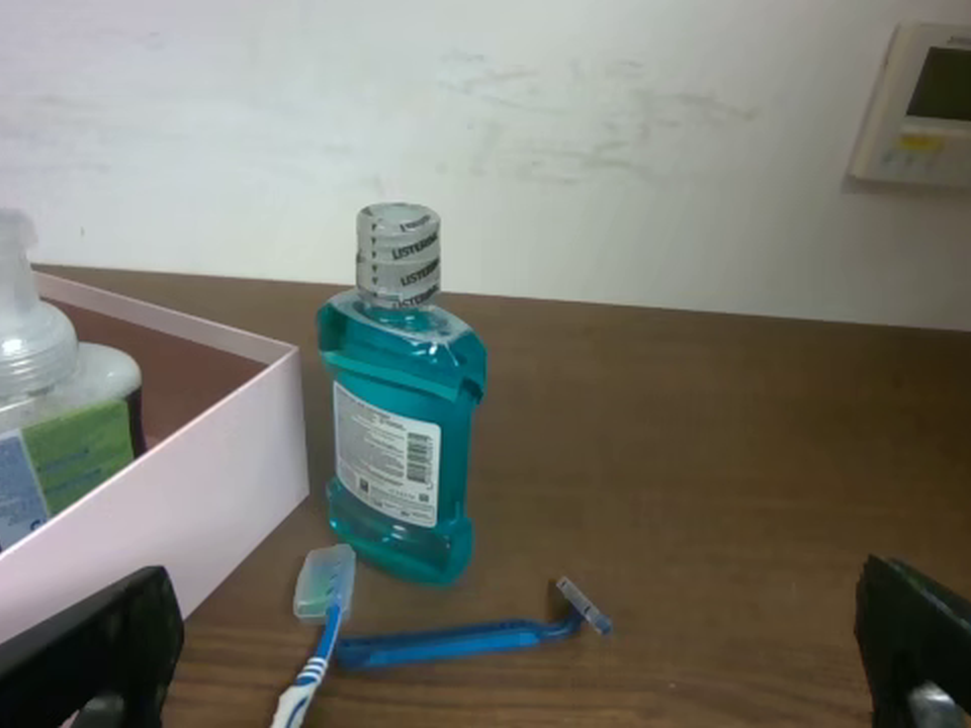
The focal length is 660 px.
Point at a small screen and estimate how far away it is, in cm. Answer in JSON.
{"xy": [969, 106], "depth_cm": 54.8}
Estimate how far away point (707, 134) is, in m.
0.56
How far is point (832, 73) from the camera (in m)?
0.54
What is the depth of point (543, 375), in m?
0.51
